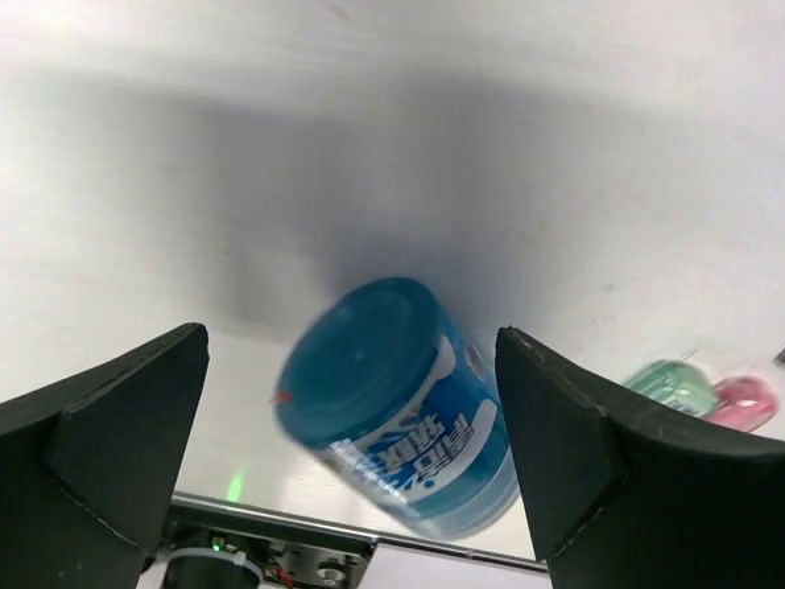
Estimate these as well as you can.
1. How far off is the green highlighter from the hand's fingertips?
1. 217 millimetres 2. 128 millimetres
2. 128 millimetres
